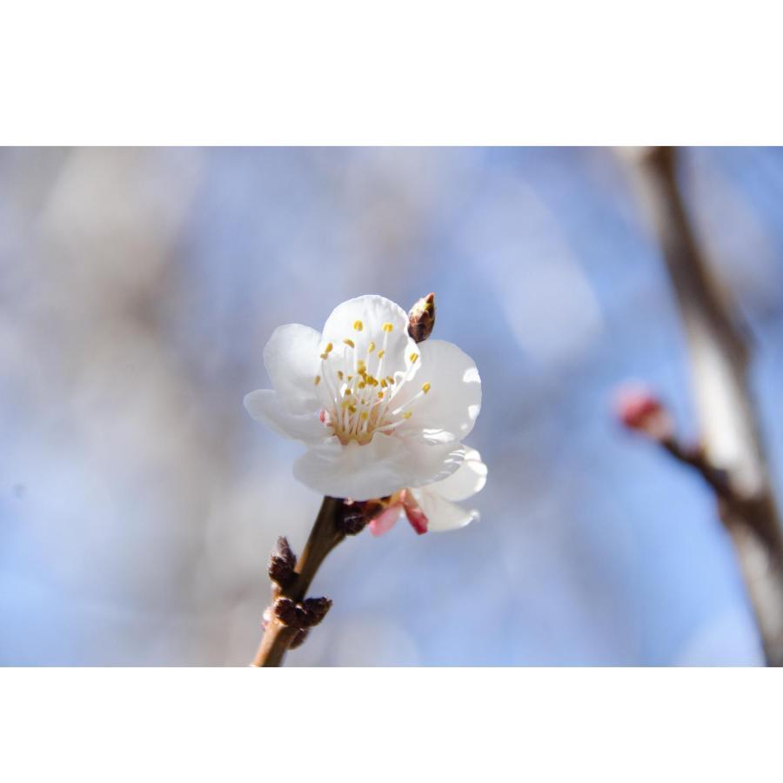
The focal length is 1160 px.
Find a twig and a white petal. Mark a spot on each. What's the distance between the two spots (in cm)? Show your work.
Twig: at (318, 546), depth ≈ 12.3 cm
White petal: at (374, 465), depth ≈ 12.6 cm
Difference across the image ≈ 1.0 cm
Depth difference = 12.6 - 12.3 = 0.3 cm
Total distance = sqrt(difference across the image^2 + depth difference^2) = sqrt(1.0^2 + 0.3^2) = 1.0 cm
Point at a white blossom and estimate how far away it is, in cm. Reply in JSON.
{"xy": [368, 402], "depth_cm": 14.0}
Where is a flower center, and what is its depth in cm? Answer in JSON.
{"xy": [363, 388], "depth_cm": 14.0}
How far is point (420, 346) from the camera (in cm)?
13.5
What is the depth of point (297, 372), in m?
0.138
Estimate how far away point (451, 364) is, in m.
0.135
